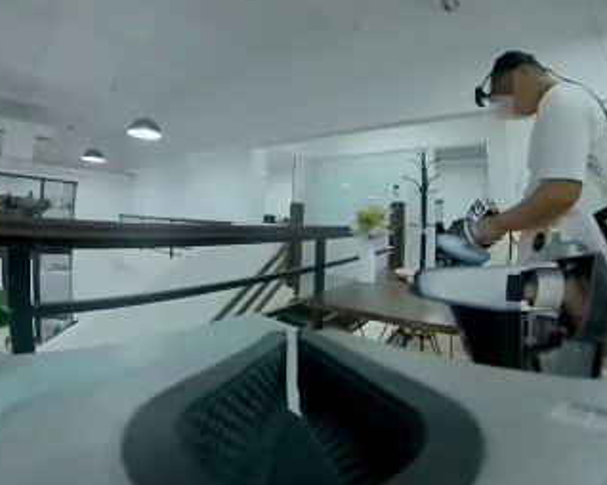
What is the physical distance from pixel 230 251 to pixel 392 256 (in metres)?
1.655

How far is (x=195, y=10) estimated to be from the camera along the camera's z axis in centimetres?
261.2

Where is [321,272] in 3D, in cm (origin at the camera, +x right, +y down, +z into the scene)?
(10.4, 17.0, 165.7)

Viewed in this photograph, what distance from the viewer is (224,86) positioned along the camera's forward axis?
402.6cm

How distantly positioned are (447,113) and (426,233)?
1.218 meters

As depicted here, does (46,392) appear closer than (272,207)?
Yes

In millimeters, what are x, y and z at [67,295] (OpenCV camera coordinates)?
(-5703, 1495, 5884)

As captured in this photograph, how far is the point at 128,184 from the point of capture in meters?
6.070

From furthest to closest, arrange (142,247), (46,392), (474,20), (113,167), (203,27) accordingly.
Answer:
(113,167), (203,27), (474,20), (142,247), (46,392)

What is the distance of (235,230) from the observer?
1100 mm

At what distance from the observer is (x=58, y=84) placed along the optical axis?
11.779 feet

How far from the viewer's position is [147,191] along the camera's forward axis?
586.2 cm

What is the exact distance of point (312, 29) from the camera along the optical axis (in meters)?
3.101

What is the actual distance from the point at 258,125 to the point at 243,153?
85.4cm

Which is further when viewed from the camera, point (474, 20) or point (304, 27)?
point (304, 27)

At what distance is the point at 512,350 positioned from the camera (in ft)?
0.684

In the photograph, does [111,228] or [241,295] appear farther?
[241,295]

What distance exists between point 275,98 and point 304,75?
50.7 cm

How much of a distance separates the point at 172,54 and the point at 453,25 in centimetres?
373.6

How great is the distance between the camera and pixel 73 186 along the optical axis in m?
5.545

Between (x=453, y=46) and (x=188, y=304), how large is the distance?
356.1 centimetres

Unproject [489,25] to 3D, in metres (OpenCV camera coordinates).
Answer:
(1.946, -2.101, 2.142)

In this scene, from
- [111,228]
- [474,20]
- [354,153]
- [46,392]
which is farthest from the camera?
[354,153]
